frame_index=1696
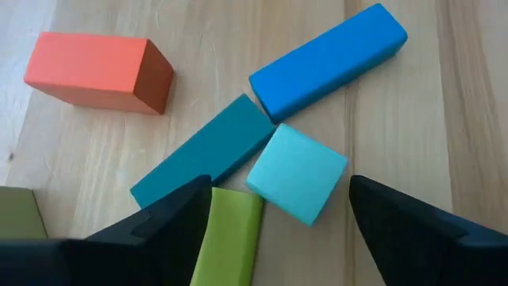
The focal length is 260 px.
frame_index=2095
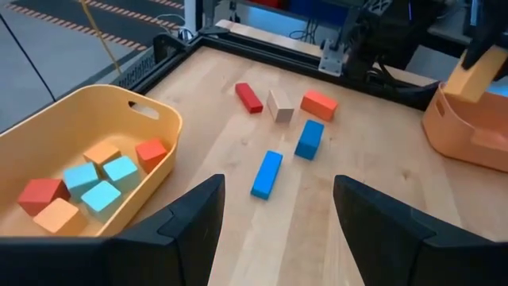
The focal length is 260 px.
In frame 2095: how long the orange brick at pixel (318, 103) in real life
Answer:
About 2.5 in.
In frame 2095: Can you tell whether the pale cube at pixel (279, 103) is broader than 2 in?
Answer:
Nope.
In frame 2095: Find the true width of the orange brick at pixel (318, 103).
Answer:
I'd put it at 1.6 in.
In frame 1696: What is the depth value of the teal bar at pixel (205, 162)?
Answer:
About 4.7 in from the camera.
